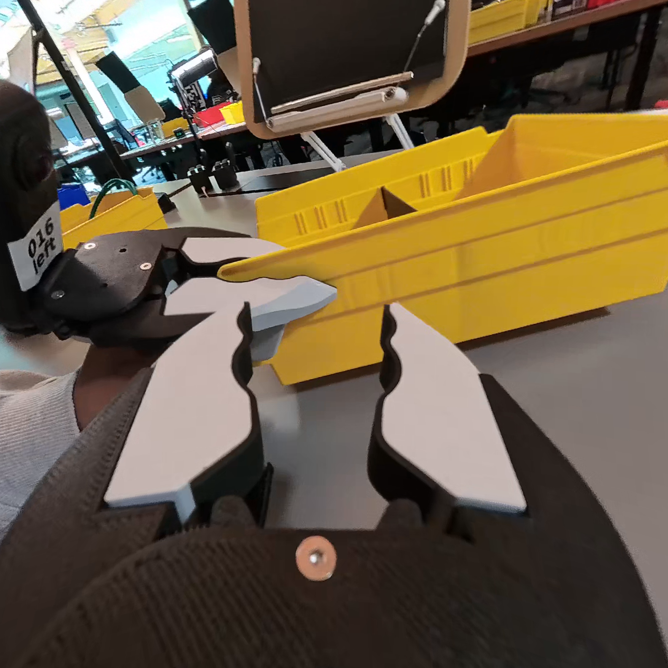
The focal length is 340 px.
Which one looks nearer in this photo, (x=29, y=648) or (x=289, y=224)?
(x=29, y=648)

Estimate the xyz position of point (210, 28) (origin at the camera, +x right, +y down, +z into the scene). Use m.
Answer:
(-0.660, -1.630, 1.721)

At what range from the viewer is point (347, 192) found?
13.72 inches

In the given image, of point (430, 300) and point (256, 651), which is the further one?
point (430, 300)

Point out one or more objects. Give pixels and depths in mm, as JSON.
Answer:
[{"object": "white stand", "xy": [335, 111], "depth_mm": 433}, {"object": "grey table", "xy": [570, 401], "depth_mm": 214}]

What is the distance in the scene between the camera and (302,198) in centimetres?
34.7

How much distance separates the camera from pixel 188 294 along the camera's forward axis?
17.1 centimetres

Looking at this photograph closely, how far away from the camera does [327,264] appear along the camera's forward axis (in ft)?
0.62

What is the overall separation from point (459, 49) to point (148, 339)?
439mm

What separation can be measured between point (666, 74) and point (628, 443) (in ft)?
14.39

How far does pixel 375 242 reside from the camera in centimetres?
18.4

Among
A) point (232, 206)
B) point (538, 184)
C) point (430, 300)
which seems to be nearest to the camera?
point (538, 184)

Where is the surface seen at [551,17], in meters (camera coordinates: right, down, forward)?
(0.863, -1.268, 1.355)

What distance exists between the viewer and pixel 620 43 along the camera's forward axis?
49.09 inches

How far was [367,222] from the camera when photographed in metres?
0.36

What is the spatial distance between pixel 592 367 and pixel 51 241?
0.32m

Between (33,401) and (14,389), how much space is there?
58 millimetres

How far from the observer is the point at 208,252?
0.634 ft
